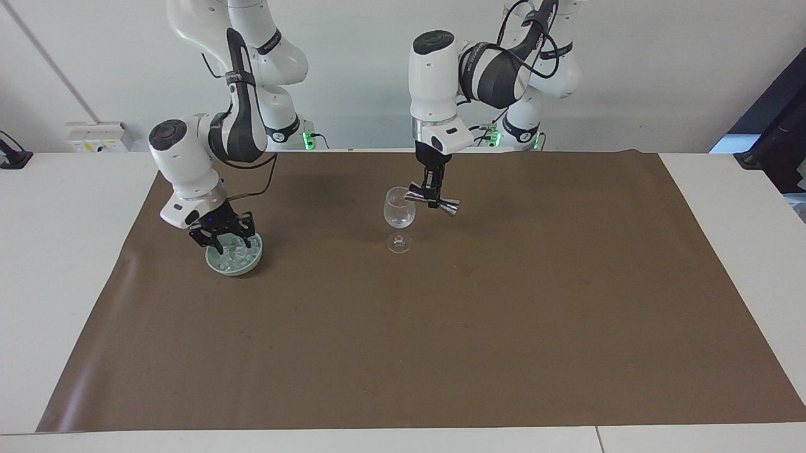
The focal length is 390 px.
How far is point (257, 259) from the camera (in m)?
0.974
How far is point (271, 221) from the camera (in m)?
1.080
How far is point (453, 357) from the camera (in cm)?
87.0
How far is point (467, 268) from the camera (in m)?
1.003
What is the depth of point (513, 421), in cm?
79.1
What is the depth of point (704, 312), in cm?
94.7
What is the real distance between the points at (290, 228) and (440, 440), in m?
0.645
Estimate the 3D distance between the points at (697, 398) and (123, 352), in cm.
125.6
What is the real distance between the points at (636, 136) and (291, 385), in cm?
209.9
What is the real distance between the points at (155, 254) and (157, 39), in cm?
102.9
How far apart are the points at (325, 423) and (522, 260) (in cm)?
61.3
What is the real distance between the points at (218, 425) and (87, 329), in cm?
40.1
